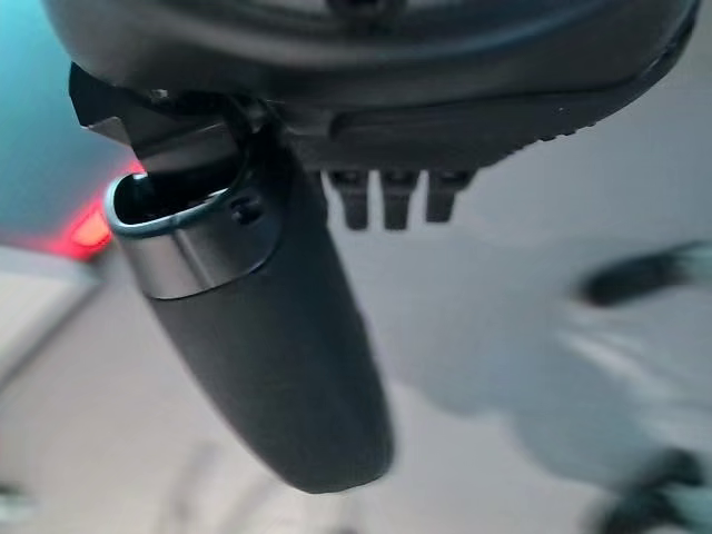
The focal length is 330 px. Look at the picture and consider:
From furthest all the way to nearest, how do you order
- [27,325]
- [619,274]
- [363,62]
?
1. [27,325]
2. [619,274]
3. [363,62]

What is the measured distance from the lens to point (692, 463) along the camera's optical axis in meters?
0.438

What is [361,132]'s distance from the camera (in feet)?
0.216

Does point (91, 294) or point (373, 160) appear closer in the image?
point (373, 160)

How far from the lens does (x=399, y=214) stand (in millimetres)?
149

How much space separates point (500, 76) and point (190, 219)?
0.176 feet

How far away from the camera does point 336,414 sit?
7.4 centimetres

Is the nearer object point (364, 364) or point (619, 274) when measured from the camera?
point (364, 364)

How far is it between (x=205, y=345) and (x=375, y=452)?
0.171 feet

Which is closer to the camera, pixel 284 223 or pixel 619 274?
pixel 284 223

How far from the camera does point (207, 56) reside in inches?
1.71

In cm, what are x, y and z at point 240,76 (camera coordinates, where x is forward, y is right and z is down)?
(4.8, -1.6, -2.9)

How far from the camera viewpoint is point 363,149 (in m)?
0.071

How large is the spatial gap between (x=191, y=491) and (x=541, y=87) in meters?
0.790

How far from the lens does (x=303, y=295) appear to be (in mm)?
60

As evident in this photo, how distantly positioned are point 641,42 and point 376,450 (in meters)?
0.097

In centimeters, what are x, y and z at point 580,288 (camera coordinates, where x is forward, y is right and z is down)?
(50.5, 33.9, 1.6)

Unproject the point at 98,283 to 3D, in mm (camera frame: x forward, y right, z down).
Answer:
(775, -592, 11)

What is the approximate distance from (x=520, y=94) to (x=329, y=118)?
32mm

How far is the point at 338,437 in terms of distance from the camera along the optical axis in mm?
78

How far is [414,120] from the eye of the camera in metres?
0.061

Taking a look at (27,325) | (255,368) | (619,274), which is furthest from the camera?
(27,325)

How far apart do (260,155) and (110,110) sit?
0.023m
